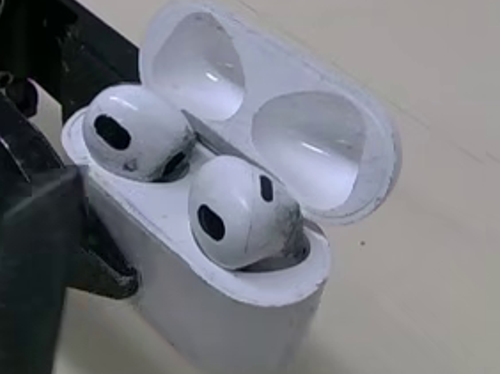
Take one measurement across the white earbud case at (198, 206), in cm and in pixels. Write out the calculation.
True size ≈ 4.8 cm
Edge pixels: (139, 309), (292, 48)
Size in pixels = sqrt((292 - 139)^2 + (309 - 48)^2) = 303 px
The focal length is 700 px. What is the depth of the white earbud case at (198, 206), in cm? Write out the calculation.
Distance = focal length * true size / size in pixels = 700 * 4.8 / 303 = 11.1 cm
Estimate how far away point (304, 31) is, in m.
0.37
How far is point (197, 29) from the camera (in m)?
0.11
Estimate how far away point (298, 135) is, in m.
0.10
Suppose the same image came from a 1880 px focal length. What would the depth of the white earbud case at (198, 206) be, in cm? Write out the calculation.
Distance = focal length * true size / size in pixels = 1880 * 4.8 / 303 = 29.8 cm
